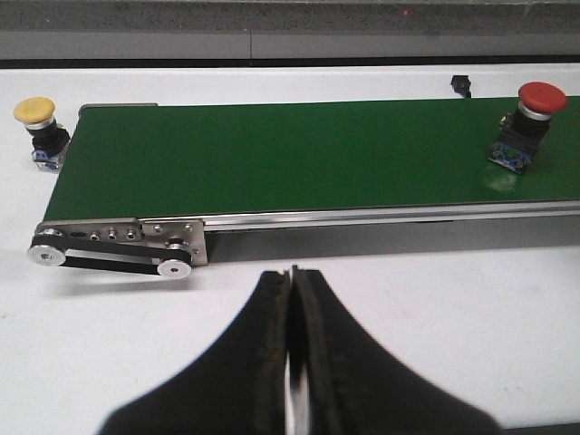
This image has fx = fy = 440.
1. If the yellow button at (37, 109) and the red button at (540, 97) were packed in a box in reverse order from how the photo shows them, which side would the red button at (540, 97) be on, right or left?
left
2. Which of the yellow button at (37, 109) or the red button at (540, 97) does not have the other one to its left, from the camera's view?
the yellow button
